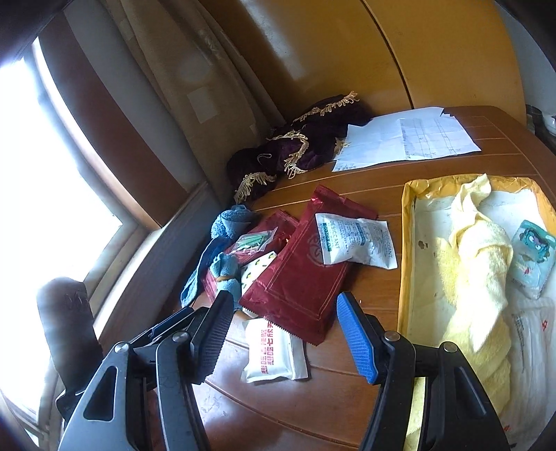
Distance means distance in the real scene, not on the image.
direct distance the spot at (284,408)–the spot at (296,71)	733 millimeters
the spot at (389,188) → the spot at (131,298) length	481 millimeters
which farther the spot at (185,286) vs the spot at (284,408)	The spot at (185,286)
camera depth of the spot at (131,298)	314 millimeters
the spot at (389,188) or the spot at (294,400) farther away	The spot at (389,188)
